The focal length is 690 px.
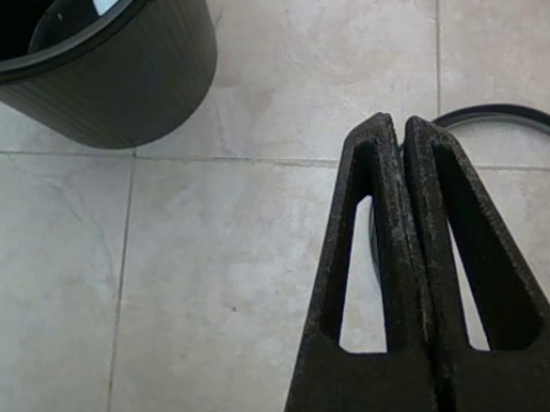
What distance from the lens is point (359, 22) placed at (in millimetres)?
702

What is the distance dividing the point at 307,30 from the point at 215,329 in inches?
12.39

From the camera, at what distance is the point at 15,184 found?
2.341 ft

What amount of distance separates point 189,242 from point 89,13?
26.3 cm

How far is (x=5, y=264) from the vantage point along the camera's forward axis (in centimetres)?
70.0

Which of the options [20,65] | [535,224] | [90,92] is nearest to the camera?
[20,65]

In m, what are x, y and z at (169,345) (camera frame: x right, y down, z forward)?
(-0.098, 0.131, 0.670)

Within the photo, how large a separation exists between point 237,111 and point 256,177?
72 millimetres

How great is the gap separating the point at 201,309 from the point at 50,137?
0.769ft

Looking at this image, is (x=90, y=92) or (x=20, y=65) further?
(x=90, y=92)

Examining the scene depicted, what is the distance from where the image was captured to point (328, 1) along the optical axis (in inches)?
27.92

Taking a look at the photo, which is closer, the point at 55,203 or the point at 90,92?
the point at 90,92

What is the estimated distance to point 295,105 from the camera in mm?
697

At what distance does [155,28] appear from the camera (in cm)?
49.4

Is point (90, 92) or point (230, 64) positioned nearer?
point (90, 92)

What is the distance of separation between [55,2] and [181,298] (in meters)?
0.334

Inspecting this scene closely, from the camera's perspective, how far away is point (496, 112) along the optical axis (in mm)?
655

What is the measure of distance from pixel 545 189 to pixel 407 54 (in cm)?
19.5

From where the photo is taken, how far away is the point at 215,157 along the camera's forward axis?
27.48 inches

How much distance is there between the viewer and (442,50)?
689mm

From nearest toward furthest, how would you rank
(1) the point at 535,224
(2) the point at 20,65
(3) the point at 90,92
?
(2) the point at 20,65 < (3) the point at 90,92 < (1) the point at 535,224

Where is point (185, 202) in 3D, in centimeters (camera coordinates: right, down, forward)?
(-8.7, -0.5, 69.3)

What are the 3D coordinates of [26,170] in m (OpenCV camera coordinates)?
(-0.248, -0.037, 0.715)
